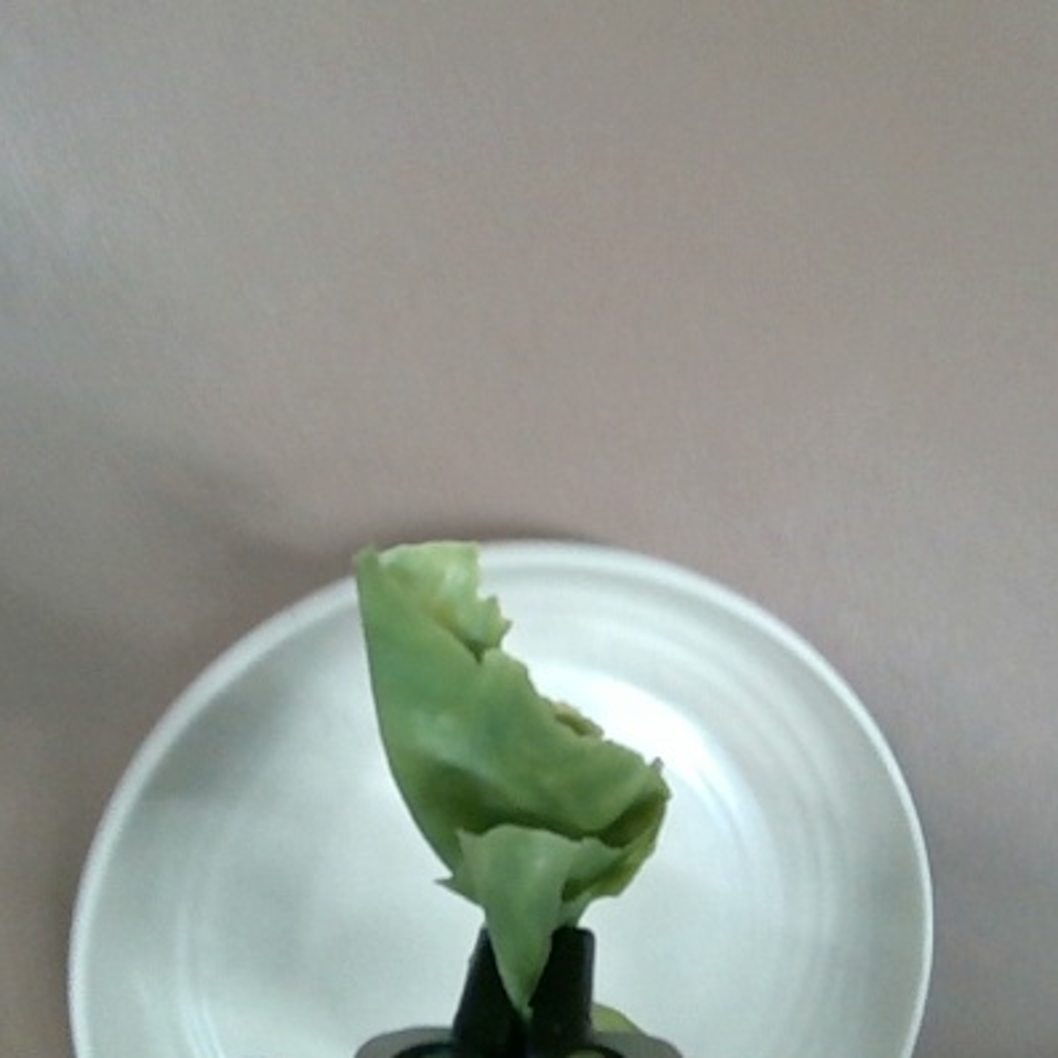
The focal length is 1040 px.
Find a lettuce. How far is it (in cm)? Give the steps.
Pixel: (499, 766)
Edge pixels: (405, 548), (595, 900)
Apparent size = sqrt((595 - 405)**2 + (900 - 548)**2) = 400 px
Physical size ~ 5.5 cm
Distance = focal length * physical size / apparent size = 1040 * 5.5 / 400 = 14.3 cm
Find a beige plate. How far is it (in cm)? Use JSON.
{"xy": [246, 859], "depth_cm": 23.3}
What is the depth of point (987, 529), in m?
0.27
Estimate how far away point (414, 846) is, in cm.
24.3
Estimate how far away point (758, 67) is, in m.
0.24
